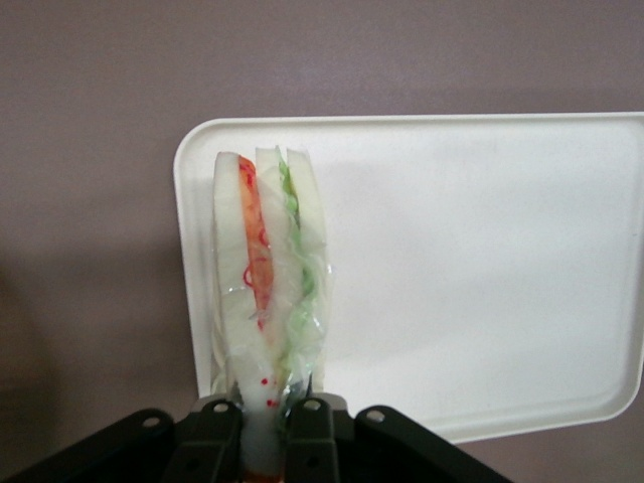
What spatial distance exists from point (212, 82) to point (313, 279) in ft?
0.562

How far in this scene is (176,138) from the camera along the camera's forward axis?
0.263 metres

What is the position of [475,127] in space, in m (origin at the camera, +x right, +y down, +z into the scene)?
(0.114, -0.090, 0.293)

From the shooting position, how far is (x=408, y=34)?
0.274 m

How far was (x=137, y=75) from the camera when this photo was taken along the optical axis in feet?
0.827

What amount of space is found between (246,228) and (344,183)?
12.7 centimetres

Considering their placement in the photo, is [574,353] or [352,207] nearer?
[352,207]

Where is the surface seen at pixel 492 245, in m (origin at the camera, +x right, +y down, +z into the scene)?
(0.135, -0.001, 0.313)

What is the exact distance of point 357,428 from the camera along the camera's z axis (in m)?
0.110

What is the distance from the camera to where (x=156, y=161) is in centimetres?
26.4

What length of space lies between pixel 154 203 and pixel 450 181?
216 mm

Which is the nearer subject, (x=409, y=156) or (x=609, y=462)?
(x=409, y=156)

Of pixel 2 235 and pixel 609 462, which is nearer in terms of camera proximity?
pixel 2 235

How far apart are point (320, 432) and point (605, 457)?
41.4 centimetres

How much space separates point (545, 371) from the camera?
1.135ft

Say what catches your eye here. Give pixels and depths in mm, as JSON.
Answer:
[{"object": "sandwich", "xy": [267, 277], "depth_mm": 162}, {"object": "tray", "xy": [483, 273], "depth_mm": 317}]

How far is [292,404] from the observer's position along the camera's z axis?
4.82 inches

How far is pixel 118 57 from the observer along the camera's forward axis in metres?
0.248
